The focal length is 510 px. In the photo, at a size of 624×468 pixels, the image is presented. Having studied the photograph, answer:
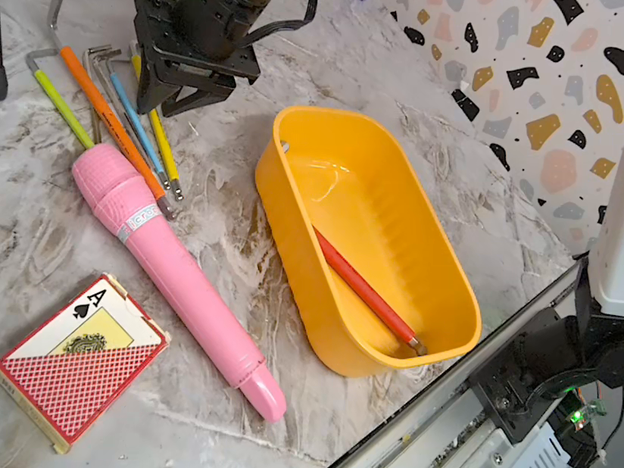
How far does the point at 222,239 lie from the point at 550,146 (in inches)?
23.67

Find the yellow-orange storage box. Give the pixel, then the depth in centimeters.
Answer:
(391, 198), 55.0 centimeters

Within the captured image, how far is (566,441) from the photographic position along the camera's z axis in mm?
563

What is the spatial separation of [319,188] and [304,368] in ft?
0.61

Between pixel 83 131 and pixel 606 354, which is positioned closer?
pixel 83 131

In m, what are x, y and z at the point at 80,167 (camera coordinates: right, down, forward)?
(-0.170, -0.045, 0.354)

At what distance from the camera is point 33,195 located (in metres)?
0.35

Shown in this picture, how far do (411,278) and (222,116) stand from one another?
24.6 centimetres

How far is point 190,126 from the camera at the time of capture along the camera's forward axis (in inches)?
18.79

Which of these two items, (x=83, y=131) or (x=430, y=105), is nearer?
(x=83, y=131)

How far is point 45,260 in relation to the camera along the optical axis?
0.34 m

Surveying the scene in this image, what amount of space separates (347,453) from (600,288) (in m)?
0.26

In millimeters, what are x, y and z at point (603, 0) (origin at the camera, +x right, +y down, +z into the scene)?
(390, -299, 735)

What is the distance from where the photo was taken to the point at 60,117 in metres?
0.40

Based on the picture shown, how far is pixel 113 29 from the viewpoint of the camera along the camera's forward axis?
48.0 cm

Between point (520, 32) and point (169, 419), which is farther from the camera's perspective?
point (520, 32)

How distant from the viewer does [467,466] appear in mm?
471

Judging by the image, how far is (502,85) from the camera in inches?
33.35
